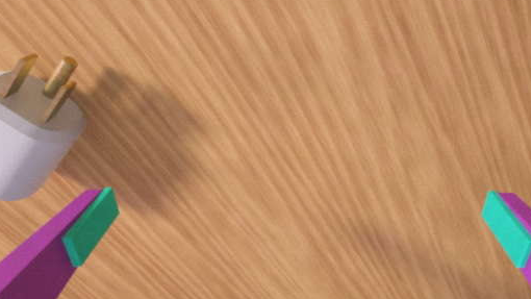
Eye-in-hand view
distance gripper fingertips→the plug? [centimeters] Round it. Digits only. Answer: 9
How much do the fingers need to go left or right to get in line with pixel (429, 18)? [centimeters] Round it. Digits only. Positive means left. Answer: -4
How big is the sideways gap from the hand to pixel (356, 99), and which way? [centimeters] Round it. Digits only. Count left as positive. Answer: -2
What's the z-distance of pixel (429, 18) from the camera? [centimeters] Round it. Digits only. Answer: 12
